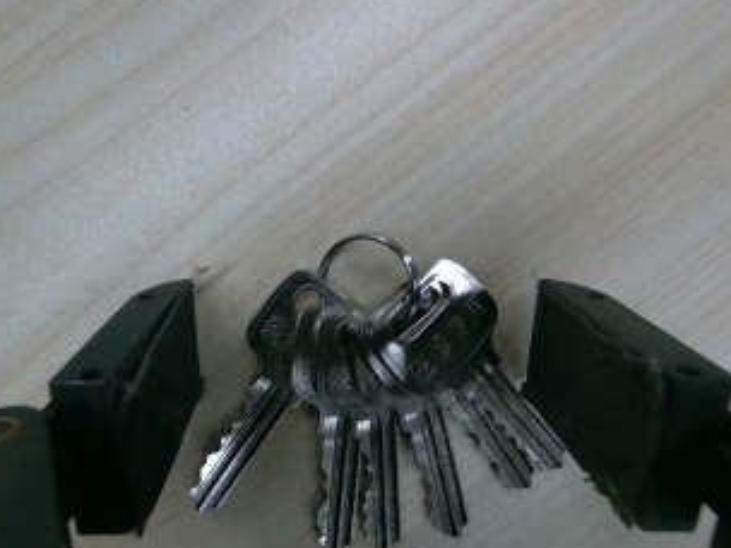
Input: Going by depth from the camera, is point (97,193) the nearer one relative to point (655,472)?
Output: no
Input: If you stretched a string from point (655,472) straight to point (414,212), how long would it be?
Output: about 60 millimetres
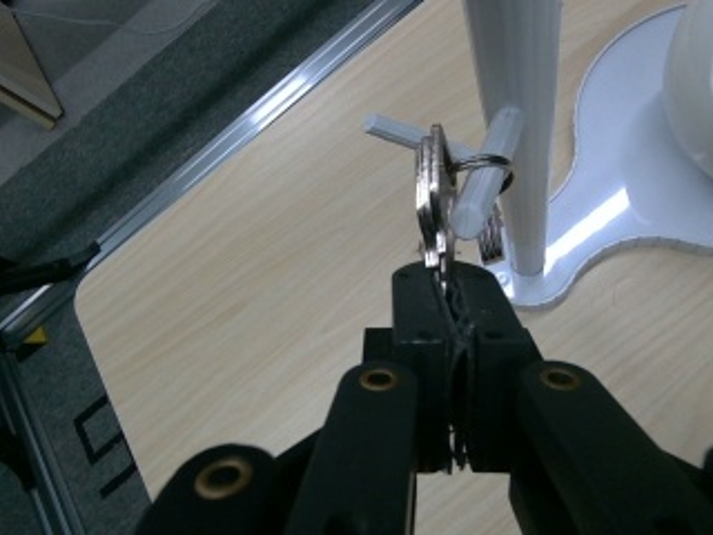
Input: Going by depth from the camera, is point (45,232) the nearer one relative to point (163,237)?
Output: no
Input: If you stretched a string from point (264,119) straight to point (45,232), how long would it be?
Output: about 684 millimetres
